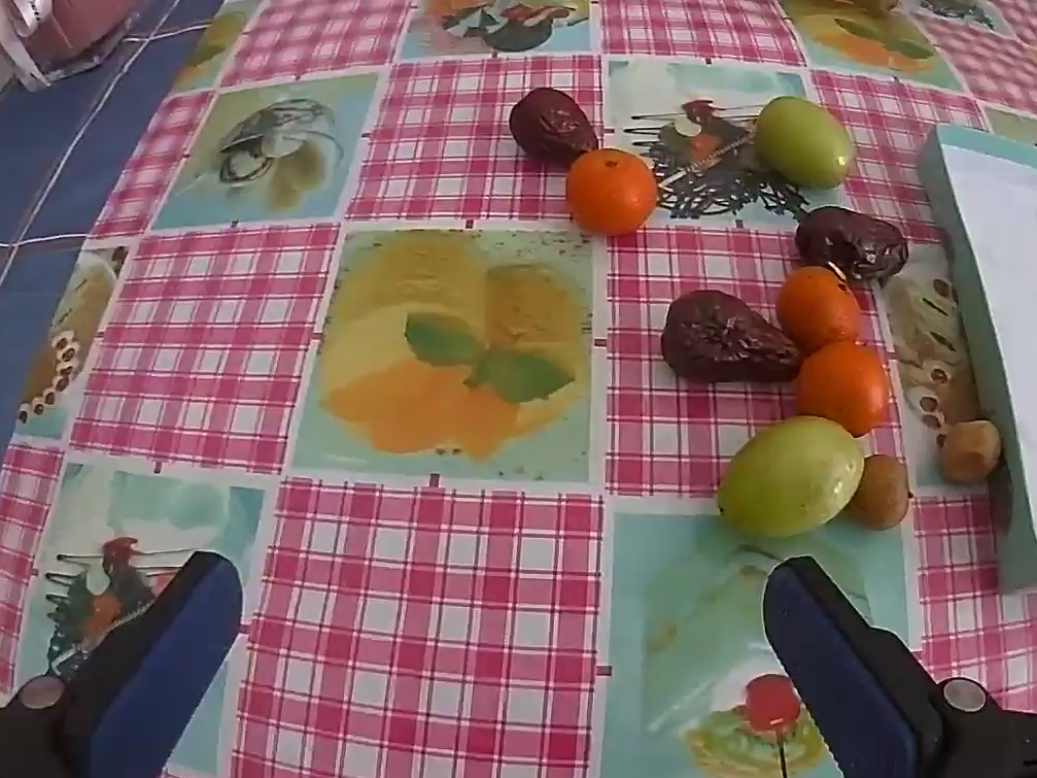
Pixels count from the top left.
Query: If a photographer sorted just the green fruit located at (793, 476) and the dark wrinkled avocado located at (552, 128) into near and far layers, would the green fruit located at (793, 476) go in the background or the foreground?
Result: the foreground
Query: To make the dark brown wrinkled fruit located at (713, 337)'s bounding box enclose the dark wrinkled avocado as well, do you extend it on the right or left side?
Result: left
Query: Is the green fruit located at (793, 476)'s pixel x-coordinate greater than half the image width?
Result: yes
Query: Sliding the green fruit located at (793, 476) straight sideways in the image until it meets the dark wrinkled avocado, which direction would it travel: right or left?
Result: left
Query: If a function returns true when its first argument is nearer the camera, does `check(the dark wrinkled avocado, the green fruit located at (793, 476))` return true?
Result: no
